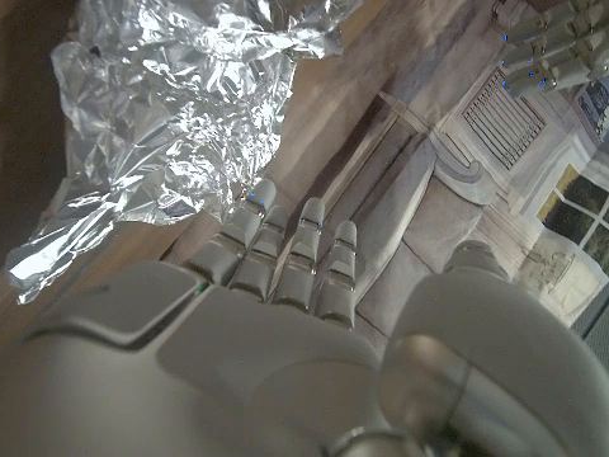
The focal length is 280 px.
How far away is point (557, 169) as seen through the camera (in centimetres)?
70.8

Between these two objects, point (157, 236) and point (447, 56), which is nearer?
point (157, 236)

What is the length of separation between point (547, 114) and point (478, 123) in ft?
0.608

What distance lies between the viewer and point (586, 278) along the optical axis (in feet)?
2.197

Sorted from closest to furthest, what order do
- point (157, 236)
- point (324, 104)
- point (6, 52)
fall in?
point (6, 52)
point (157, 236)
point (324, 104)

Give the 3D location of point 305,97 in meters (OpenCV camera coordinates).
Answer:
(0.002, -0.279, 0.661)

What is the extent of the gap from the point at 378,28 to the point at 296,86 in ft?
0.941

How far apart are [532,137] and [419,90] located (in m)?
0.310

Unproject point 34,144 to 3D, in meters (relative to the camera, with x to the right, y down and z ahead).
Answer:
(-0.173, -0.050, 0.186)

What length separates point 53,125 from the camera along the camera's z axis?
0.616ft

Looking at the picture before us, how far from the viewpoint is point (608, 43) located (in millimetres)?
224

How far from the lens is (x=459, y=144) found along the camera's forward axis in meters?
0.669

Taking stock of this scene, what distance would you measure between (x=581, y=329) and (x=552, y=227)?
791mm

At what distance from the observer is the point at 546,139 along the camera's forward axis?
0.699 meters

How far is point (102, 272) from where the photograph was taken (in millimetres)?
413

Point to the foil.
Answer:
(165, 102)

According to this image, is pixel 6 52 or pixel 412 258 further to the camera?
pixel 412 258

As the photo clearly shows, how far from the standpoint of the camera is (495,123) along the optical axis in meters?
0.678
